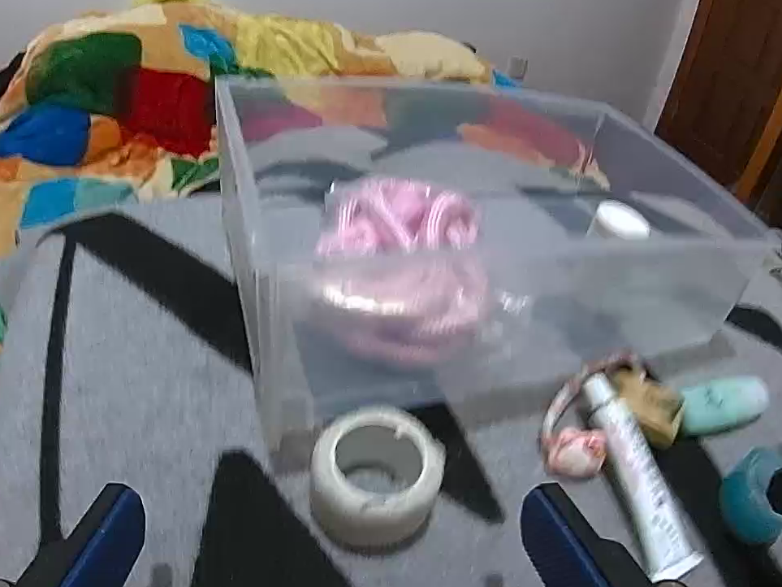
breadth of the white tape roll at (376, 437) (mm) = 37
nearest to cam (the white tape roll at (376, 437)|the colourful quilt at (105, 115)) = white tape roll
